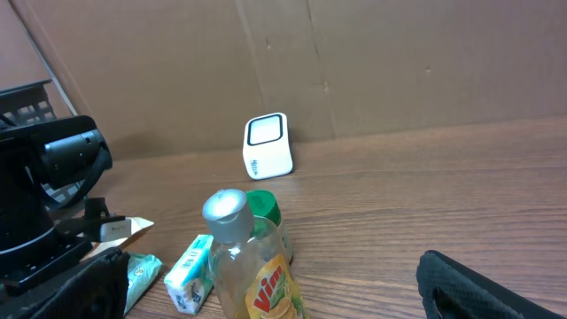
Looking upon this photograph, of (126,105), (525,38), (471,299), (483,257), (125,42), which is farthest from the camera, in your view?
(126,105)

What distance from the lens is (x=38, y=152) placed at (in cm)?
26.8

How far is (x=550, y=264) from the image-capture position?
10.22 inches

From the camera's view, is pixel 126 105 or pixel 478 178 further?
pixel 126 105

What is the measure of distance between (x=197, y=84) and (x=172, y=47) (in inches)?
3.96

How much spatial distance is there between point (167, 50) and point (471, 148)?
66.8cm

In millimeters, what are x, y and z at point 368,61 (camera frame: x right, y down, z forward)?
(163, -181, 537)

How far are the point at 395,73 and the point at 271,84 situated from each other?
10.00 inches

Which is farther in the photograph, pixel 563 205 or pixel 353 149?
pixel 353 149

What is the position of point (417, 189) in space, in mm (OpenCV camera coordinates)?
(193, 44, 405)

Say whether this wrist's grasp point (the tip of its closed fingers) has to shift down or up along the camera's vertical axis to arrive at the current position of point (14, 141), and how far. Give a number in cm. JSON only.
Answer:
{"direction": "up", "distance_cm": 5.0}

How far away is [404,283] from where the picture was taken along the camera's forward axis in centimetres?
28.0

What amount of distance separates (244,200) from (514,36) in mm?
513

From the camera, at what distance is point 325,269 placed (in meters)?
0.32

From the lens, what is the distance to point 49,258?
0.28 metres

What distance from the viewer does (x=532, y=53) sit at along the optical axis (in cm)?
44.8

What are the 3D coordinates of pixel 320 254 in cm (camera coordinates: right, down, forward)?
(4.7, 11.6, 34.3)

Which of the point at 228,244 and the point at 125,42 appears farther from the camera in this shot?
the point at 125,42

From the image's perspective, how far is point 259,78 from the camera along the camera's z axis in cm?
63.5

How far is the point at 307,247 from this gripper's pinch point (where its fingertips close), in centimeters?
27.7

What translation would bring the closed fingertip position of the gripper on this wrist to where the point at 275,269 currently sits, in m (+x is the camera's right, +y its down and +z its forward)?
(-0.003, 0.044, 0.109)

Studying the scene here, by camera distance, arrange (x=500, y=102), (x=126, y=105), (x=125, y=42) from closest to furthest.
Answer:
(x=500, y=102) → (x=125, y=42) → (x=126, y=105)

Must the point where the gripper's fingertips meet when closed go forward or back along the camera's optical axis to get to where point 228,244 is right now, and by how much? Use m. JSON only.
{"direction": "forward", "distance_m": 0.093}

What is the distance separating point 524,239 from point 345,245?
7.11 inches

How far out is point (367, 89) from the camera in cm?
56.3

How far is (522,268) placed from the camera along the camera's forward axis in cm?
26.3

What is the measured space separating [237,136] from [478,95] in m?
0.52
